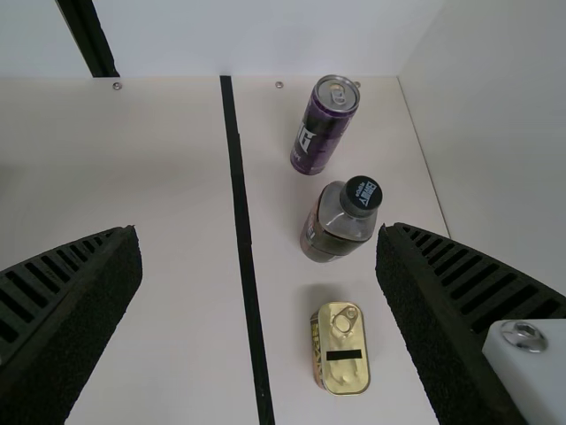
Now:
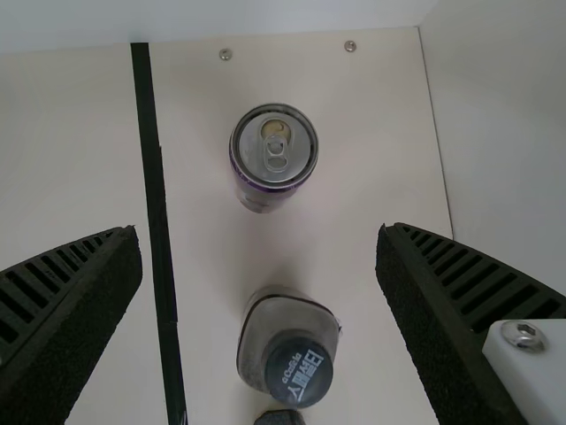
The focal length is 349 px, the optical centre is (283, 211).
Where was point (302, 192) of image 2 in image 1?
[333, 166]
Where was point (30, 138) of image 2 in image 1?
[153, 125]
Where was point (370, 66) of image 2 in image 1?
[370, 96]
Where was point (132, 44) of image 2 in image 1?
[220, 76]
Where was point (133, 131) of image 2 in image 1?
[221, 124]
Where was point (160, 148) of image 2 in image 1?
[239, 135]
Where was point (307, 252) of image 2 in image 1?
hidden
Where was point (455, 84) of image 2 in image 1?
[424, 101]
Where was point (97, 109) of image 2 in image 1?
[198, 111]
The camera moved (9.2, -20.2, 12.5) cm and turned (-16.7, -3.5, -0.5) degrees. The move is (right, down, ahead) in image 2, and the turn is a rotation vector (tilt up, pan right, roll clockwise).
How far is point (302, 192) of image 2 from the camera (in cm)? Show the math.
Same point in image 1: (333, 166)
Lens distortion: small
Corrected for the turn = (333, 166) rotated by (16.7, 3.5, 0.5) degrees = (361, 55)
Shift in y = 55 − 192 = -137 px
Pixels from centre = 55 − 211 = -156 px
Depth = (focal length × move down − pixels from centre × move ahead) ÷ shift = (349 × (-20.2) − (-156) × 12.5) ÷ (-137) = (-7049.8 − (-1950)) ÷ (-137) = -5099.8 ÷ (-137) = 37.2 cm
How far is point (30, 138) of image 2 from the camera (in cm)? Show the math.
Same point in image 1: (153, 125)
Lens distortion: small
Corrected for the turn = (153, 125) rotated by (16.7, 3.5, 0.5) degrees = (164, 7)
Shift in x = 164 − 30 = 134 px
Pixels from centre = 164 − 283 = -119 px
Depth = (focal length × move right − pixels from centre × move ahead) ÷ shift = (349 × 9.2 − (-119) × 12.5) ÷ 134 = (3210.8 − (-1487.5)) ÷ 134 = 4698.3 ÷ 134 = 35.1 cm
